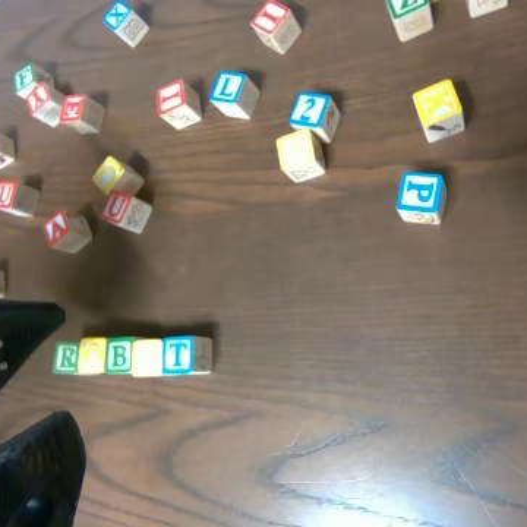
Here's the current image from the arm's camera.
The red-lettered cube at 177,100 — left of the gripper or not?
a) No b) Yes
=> b)
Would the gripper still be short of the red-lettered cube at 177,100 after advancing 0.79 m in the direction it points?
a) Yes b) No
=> b)
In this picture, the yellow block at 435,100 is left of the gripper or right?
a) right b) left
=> a)
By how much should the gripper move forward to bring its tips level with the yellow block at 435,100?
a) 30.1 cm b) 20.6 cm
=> a)
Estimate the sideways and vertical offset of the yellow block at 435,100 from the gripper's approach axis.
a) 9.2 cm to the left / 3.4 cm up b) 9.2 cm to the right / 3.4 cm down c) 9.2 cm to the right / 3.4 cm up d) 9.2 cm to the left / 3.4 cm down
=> c)
